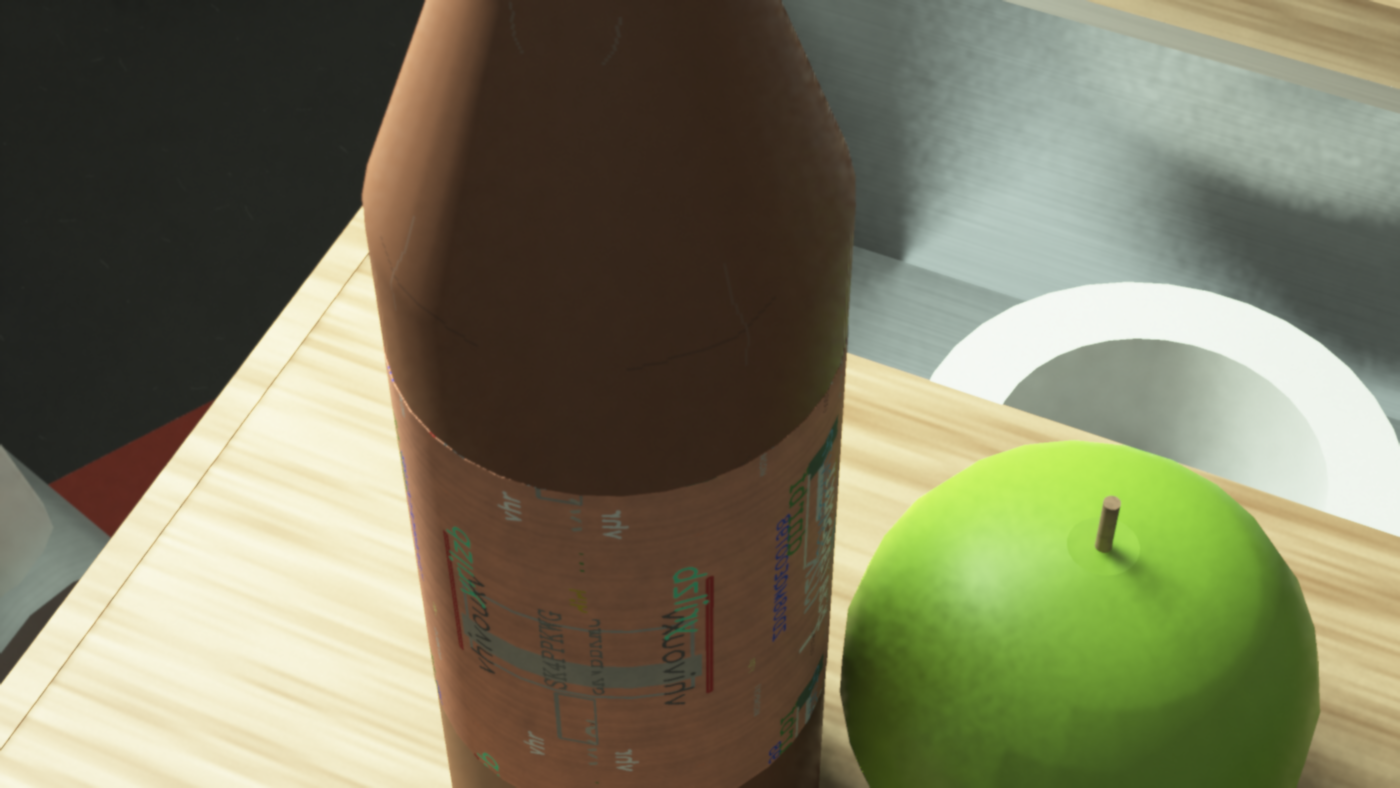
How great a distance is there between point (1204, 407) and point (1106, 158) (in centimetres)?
6.6

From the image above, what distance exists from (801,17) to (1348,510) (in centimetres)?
18.1

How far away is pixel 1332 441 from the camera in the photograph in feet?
1.820

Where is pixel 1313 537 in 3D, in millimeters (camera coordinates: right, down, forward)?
(109, 25, 435)

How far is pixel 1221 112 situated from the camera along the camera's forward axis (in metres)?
0.574

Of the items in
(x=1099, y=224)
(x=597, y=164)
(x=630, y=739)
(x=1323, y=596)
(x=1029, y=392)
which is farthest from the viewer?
(x=1099, y=224)

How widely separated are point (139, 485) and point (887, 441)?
0.743 meters

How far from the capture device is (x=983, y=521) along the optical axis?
0.358m

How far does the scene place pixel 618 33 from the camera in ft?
0.846

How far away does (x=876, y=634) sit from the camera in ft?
1.186

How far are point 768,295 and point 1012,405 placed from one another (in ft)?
0.976

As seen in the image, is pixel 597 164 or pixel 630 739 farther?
pixel 630 739

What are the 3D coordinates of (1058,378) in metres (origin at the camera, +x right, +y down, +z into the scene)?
(0.085, -0.004, 0.579)

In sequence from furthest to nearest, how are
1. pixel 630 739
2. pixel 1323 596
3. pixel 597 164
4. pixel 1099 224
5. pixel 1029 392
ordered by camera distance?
pixel 1099 224 > pixel 1029 392 > pixel 1323 596 > pixel 630 739 > pixel 597 164

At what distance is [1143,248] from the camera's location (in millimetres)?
616

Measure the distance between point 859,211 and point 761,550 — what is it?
0.344m

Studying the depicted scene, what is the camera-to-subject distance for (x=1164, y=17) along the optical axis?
57.1 cm

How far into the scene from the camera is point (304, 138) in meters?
2.525

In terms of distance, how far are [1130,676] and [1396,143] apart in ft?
0.844

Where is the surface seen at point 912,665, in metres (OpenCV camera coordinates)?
(0.031, 0.039, 0.353)

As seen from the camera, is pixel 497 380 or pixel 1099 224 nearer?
pixel 497 380

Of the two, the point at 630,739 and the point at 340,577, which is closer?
the point at 630,739

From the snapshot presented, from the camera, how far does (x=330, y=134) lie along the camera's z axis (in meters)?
2.529
